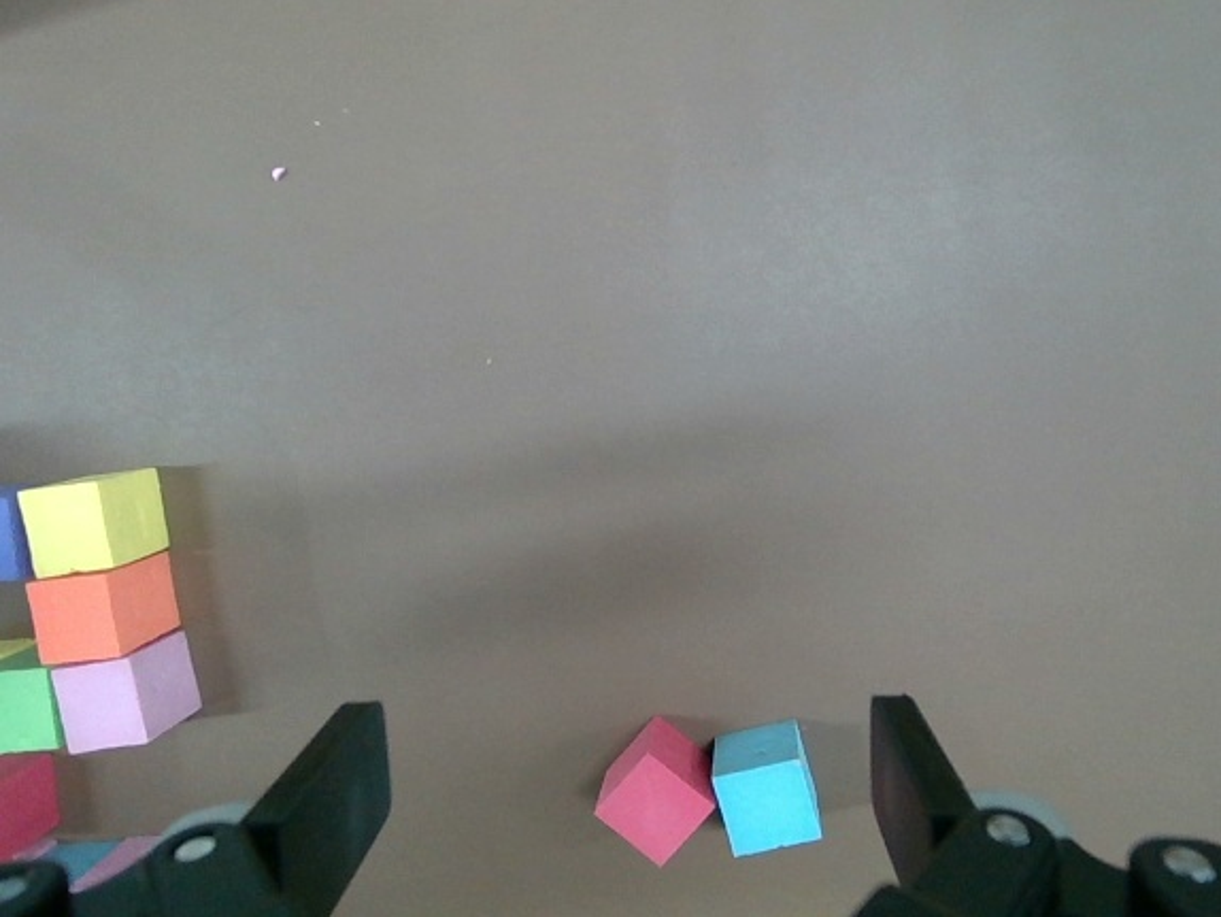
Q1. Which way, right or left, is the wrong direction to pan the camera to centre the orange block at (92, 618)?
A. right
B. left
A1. A

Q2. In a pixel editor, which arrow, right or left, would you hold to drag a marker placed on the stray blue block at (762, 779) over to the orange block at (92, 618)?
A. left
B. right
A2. A

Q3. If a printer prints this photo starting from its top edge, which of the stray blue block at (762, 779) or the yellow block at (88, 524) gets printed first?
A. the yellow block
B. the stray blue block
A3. A

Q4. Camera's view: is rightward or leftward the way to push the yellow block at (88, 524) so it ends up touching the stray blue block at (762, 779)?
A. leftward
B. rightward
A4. B

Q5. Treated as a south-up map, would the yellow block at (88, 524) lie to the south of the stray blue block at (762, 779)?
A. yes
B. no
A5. A

